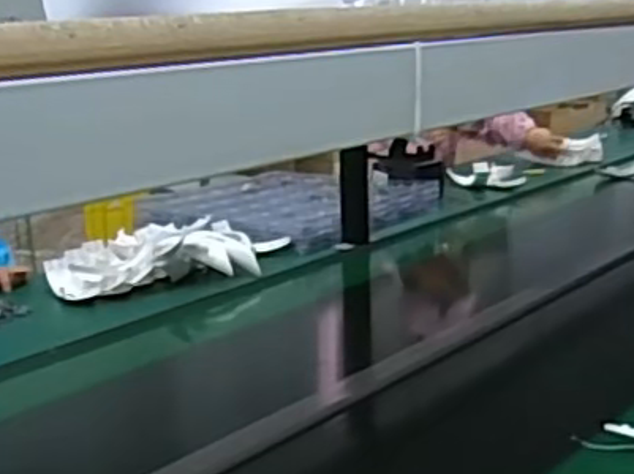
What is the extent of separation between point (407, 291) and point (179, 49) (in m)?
2.584

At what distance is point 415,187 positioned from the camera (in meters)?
2.218

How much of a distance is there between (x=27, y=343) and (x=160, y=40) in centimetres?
126.8

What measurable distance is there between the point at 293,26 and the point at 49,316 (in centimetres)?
129.0

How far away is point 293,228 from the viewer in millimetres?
1882

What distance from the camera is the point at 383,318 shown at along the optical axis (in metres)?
2.877

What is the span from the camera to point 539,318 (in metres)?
2.348

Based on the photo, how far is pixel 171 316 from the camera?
5.296ft

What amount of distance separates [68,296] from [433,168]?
1058 millimetres

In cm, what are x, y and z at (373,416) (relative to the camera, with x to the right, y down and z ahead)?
(12.0, 38.1, 194.2)

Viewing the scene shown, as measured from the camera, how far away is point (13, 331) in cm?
149.6

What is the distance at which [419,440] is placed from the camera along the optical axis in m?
1.680

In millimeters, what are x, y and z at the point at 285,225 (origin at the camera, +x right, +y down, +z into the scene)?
(-66, -23, 1895)

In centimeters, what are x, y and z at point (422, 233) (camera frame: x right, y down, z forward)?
(24.9, -0.8, 220.2)

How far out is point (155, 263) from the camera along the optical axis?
162.3cm

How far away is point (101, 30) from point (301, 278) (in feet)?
5.142

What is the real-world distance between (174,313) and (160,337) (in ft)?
0.174

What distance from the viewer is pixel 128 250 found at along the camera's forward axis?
171.2 centimetres
